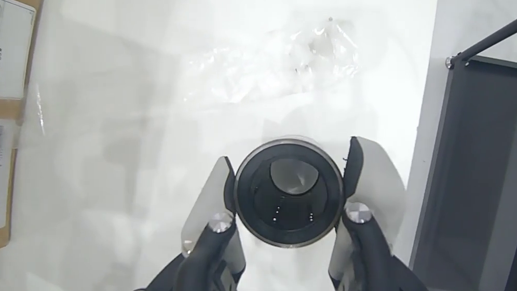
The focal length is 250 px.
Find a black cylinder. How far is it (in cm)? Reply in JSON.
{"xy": [289, 202], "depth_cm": 11.7}
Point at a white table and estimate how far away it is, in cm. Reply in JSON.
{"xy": [130, 25], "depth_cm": 18.1}
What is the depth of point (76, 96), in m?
0.192
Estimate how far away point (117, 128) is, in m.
0.193
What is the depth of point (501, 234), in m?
0.718
